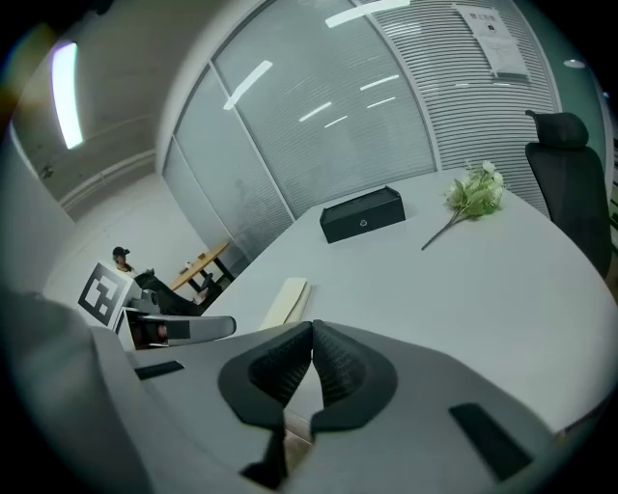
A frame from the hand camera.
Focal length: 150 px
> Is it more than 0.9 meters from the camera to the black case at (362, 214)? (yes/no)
no
